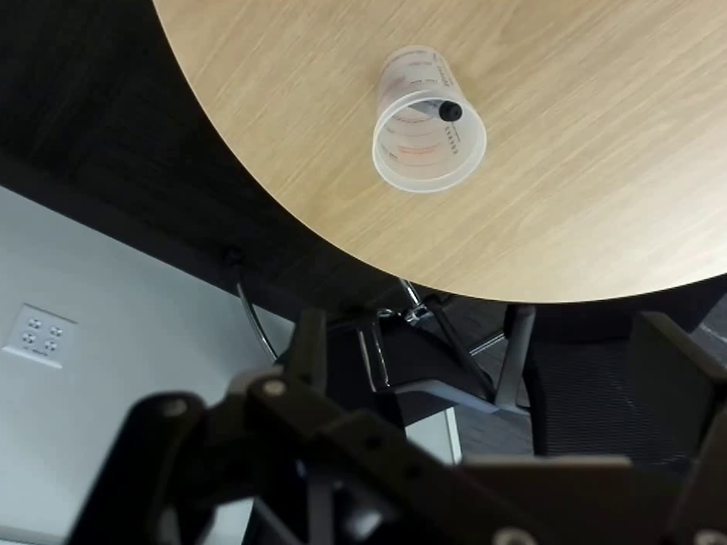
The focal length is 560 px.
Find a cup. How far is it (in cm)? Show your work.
Location: (408, 72)
Edge pixels: (429, 48), (429, 192)
Size in pixels = 192 - 48 = 144 px
Physical size: about 12.6 cm
Depth = focal length * physical size / size in pixels = 560 * 12.6 / 144 = 49.0 cm
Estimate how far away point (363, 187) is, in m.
0.608
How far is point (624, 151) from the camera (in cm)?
60.1
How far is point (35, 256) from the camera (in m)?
1.273
